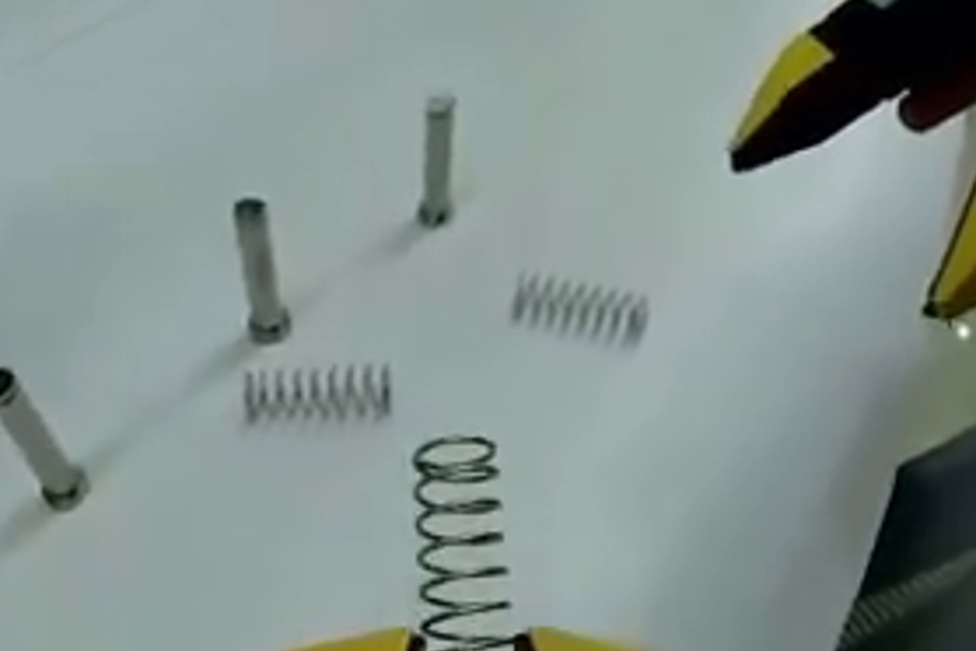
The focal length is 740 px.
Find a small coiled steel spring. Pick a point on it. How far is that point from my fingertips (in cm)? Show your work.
Where the fingertips would meet: at (502, 642), depth ~ 11.6 cm
Small coiled steel spring: at (564, 306), depth ~ 29.5 cm
Ahead = object depth - fingertip depth = 29.5 - 11.6 = 17.9 cm
Right of the fingertips ~ 3.0 cm
Down from the fingertips ~ -5.4 cm
Distance = sqrt(ahead**2 + right**2 + down**2) = sqrt(17.9**2 + 3.0**2 + (-5.4)**2) = 18.9 cm
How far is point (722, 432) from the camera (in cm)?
25.5
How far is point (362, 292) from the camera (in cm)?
29.5
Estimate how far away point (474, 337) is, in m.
0.281
